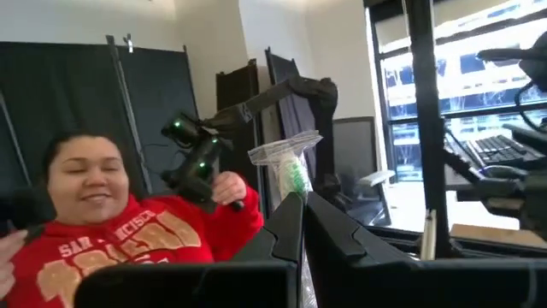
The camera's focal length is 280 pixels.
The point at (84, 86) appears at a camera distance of 1.65 m.
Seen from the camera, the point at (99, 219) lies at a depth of 0.59 m.
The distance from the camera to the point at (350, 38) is 3.22 m.
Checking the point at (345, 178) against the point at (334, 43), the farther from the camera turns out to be the point at (334, 43).
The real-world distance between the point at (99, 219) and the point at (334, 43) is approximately 3.26 m.
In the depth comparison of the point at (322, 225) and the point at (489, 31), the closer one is the point at (322, 225).
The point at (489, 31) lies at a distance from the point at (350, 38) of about 1.33 m.
